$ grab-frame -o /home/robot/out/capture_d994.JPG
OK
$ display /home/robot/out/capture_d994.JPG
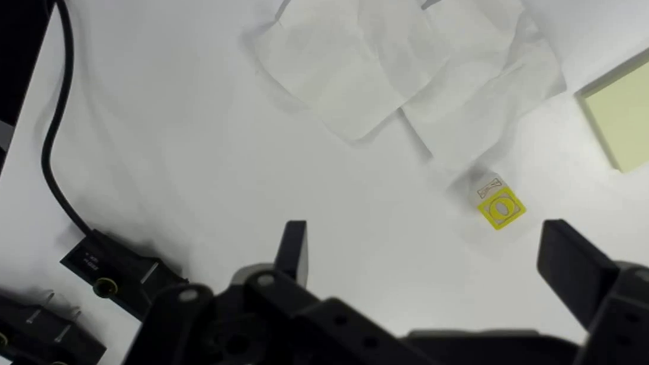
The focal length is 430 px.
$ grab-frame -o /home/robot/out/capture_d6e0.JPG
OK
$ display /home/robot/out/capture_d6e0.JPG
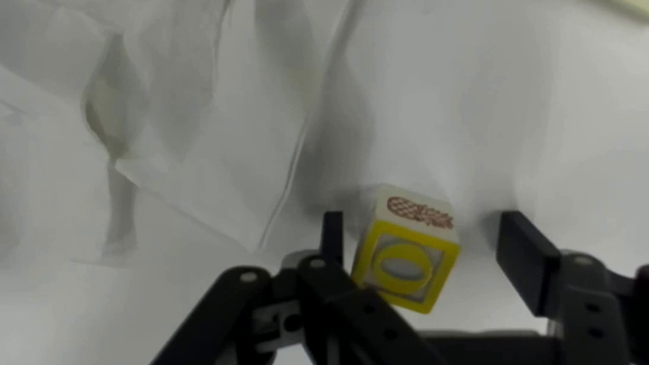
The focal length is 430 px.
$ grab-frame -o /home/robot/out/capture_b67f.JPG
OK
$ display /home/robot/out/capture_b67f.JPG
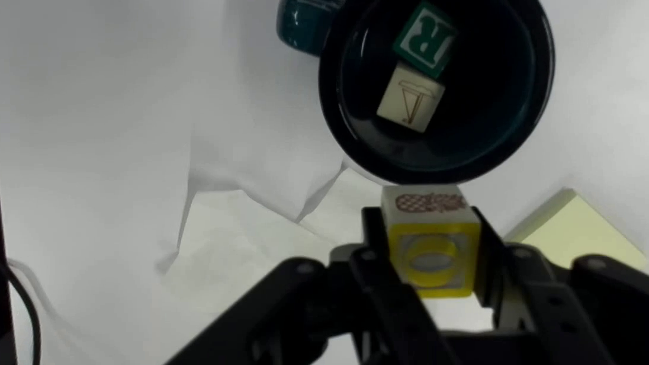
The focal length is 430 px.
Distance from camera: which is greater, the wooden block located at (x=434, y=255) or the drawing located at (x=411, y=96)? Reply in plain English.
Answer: Checking the wooden block located at (x=434, y=255) against the drawing located at (x=411, y=96), the farther from the camera turns out to be the drawing.
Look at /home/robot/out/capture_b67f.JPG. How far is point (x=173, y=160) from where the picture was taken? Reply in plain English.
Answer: Point (x=173, y=160) has a depth from the camera of 33.3 cm.
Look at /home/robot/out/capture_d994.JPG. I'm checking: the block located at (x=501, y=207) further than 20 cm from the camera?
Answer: yes
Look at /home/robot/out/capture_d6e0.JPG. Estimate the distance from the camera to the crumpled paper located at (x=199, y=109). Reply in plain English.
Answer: The distance from the camera to the crumpled paper located at (x=199, y=109) is 15.8 cm.
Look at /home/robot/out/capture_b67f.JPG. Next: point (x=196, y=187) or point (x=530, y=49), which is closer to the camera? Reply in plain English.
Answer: Of point (x=530, y=49) and point (x=196, y=187), the one nearer the lens is point (x=530, y=49).
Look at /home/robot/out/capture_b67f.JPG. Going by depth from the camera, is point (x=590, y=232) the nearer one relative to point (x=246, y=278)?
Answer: yes
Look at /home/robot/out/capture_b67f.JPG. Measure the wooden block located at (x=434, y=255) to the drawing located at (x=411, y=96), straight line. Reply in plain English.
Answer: The distance from the wooden block located at (x=434, y=255) to the drawing located at (x=411, y=96) is 12.0 cm.
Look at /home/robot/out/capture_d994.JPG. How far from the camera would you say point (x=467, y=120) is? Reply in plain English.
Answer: Point (x=467, y=120) appears at a camera distance of 34.4 cm.
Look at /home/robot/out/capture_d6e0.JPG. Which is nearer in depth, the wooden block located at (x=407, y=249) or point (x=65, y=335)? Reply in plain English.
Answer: Between the wooden block located at (x=407, y=249) and point (x=65, y=335), the one more in the foreground is the wooden block located at (x=407, y=249).
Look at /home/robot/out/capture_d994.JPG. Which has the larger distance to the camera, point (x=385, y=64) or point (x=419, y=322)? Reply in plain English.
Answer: Of point (x=385, y=64) and point (x=419, y=322), the more remote from the camera is point (x=419, y=322).
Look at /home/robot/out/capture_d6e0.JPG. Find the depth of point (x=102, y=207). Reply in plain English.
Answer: The distance from the camera to point (x=102, y=207) is 18.3 cm.
